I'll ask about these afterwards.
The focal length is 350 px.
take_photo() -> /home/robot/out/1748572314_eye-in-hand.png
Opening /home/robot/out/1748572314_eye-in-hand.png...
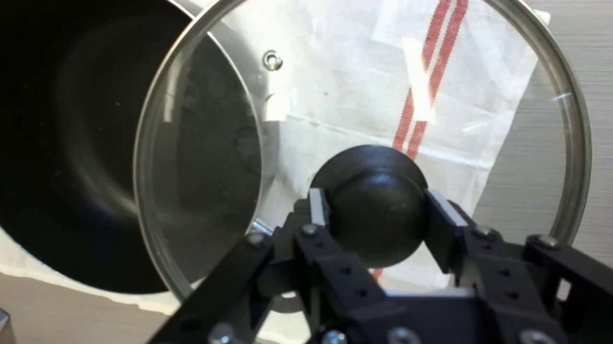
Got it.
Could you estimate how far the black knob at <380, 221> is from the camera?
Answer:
154 millimeters.
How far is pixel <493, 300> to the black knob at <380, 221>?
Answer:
70 millimeters.
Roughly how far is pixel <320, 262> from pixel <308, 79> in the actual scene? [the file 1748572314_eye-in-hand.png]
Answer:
258 millimeters.
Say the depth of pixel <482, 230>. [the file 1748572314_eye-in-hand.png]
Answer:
125 millimeters.
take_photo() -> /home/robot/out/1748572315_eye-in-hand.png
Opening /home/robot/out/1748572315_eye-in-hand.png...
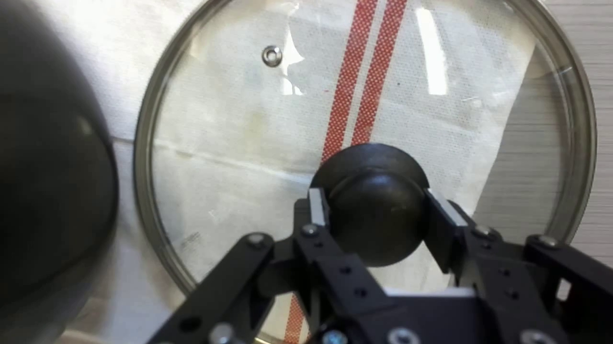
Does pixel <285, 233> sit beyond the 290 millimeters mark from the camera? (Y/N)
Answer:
N.
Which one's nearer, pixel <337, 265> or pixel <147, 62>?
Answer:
Pixel <337, 265>.
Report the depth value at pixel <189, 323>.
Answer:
83 millimeters.
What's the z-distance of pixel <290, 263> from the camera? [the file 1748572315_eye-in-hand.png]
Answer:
115 millimeters.
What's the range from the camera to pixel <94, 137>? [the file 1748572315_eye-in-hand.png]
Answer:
187 millimeters.
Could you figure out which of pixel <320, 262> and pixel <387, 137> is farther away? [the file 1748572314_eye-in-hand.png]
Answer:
Pixel <387, 137>.
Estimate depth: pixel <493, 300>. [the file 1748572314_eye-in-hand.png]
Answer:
86 millimeters.
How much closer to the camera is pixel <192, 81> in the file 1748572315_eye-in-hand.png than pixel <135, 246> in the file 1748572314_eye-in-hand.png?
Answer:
148 millimeters.
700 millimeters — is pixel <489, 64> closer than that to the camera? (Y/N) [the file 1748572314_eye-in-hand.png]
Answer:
Y.
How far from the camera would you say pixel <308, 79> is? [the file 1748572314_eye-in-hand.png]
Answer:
332 millimeters.
